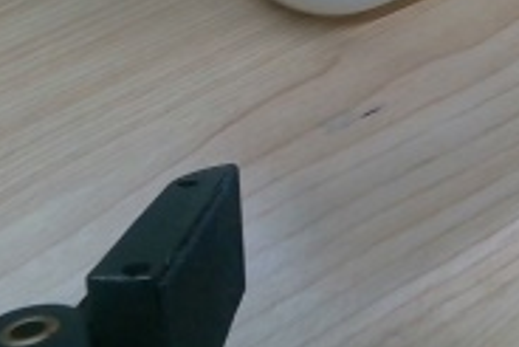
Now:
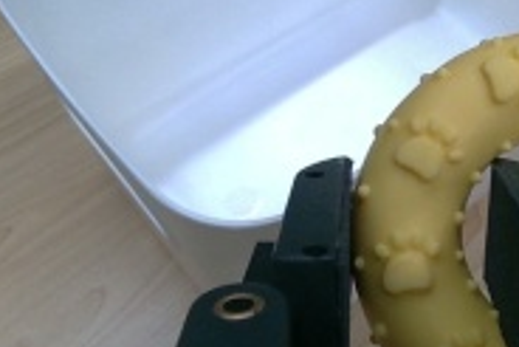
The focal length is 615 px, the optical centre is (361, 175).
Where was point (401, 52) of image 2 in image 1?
out of view
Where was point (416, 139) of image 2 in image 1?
moved
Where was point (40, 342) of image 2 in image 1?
out of view
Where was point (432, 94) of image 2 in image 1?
moved
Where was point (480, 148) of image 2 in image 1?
moved
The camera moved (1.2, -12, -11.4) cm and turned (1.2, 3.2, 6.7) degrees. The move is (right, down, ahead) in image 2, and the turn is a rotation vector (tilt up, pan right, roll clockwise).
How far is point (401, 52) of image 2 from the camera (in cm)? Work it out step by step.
In image 1: out of view, so can't triangulate
Depth: about 39.9 cm
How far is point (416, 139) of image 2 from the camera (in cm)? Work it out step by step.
In image 1: it moved, so can't triangulate
Depth: about 8.1 cm
